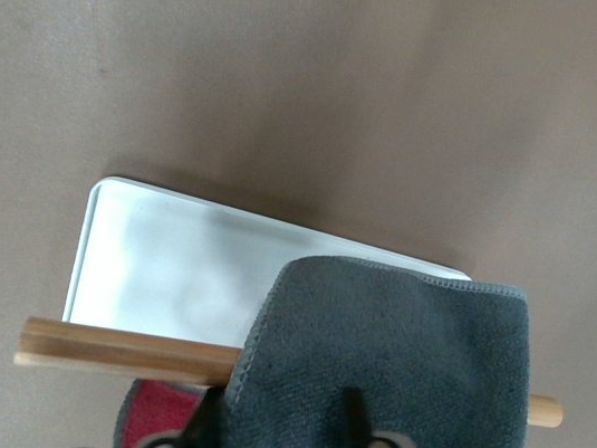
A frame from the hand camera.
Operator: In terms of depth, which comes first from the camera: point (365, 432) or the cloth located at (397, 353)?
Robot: Point (365, 432).
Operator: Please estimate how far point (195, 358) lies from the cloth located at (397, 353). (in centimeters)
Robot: 7.5 cm.
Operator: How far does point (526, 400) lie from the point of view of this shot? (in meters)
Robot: 0.173 m.
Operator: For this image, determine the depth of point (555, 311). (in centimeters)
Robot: 33.1 cm.
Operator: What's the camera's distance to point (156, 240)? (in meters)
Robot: 0.231 m.
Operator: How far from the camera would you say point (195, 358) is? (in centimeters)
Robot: 14.7 cm.
